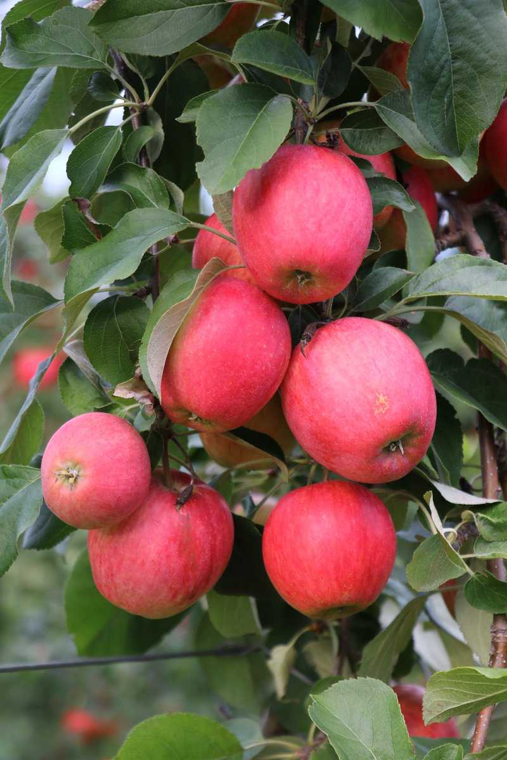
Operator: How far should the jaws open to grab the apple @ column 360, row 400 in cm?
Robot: 7.4 centimetres
